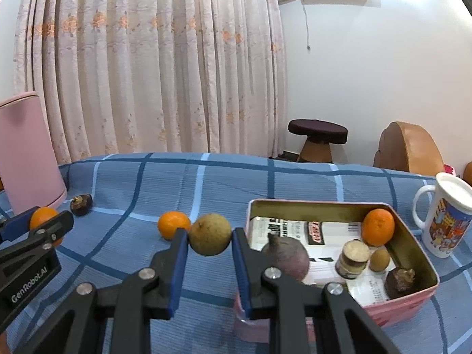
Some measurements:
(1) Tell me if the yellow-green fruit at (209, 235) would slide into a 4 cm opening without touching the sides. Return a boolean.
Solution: True
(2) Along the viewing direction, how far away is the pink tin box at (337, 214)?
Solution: About 23.2 cm.
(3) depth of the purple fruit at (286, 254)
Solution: About 16.0 cm.
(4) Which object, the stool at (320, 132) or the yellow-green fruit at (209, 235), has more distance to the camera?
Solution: The stool.
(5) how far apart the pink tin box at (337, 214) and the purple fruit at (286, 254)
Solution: About 12.7 cm.
